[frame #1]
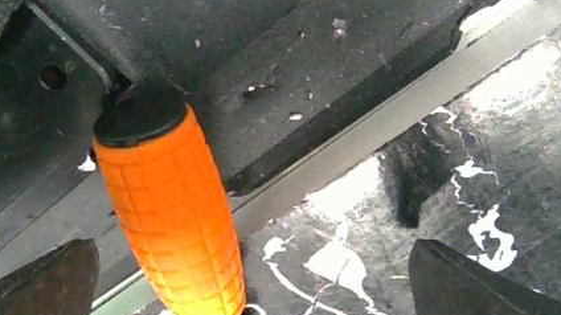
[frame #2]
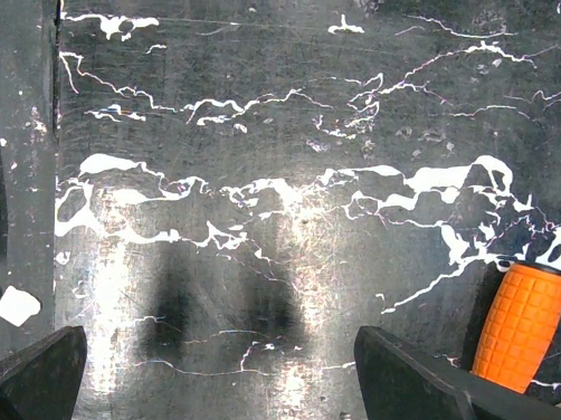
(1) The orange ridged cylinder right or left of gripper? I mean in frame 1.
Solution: left
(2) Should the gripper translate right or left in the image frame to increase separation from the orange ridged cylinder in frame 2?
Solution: left
